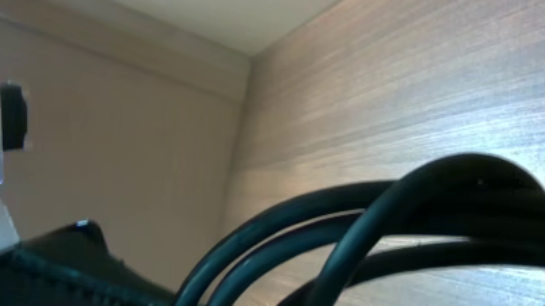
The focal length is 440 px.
real distance the spot at (476, 76) to the spot at (113, 37) (cm): 74
real distance the spot at (331, 214) to the spot at (16, 160) (cm): 89
real distance the spot at (60, 138) to the spot at (258, 18) (cm): 44
estimated depth of the spot at (476, 76) (cm): 42
the spot at (113, 37) distance to camera (cm): 93
relative depth the spot at (439, 64) wrt the spot at (331, 214) (cm): 38
distance from camera to the spot at (16, 160) (cm): 85
